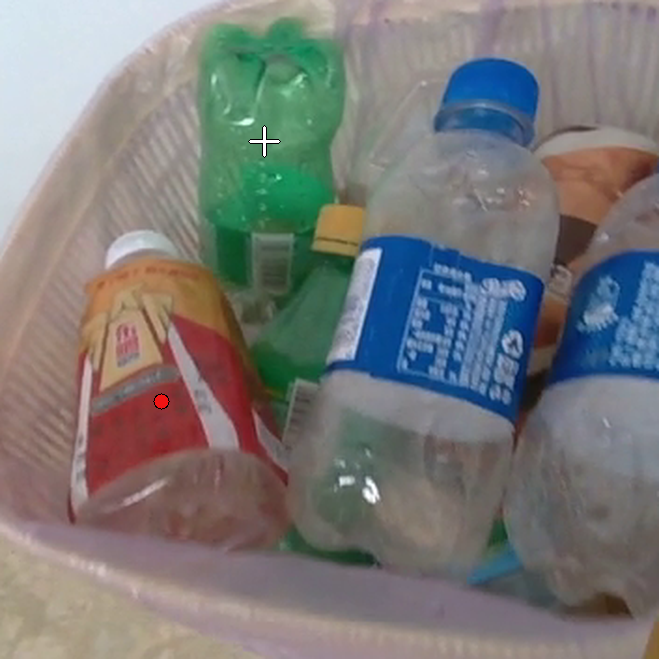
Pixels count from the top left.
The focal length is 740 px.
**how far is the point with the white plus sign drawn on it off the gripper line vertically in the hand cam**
In the wrist view, the vertical jog that puts the tool tip in line with the point with the white plus sign drawn on it is 2.6 cm up.

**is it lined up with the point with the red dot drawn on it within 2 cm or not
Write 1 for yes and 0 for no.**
0

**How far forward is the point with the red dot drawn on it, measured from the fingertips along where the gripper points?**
Along the tool axis, the point with the red dot drawn on it sits beyond the tool tip by 10.9 cm.

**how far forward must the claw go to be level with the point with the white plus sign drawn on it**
Only counting the approach direction, the point with the white plus sign drawn on it is forward of the fingertip plane by 22.9 cm.

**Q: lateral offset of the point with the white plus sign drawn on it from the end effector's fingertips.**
The left/right gap between the gripper fingers and the point with the white plus sign drawn on it measures 0.5 cm to the left.

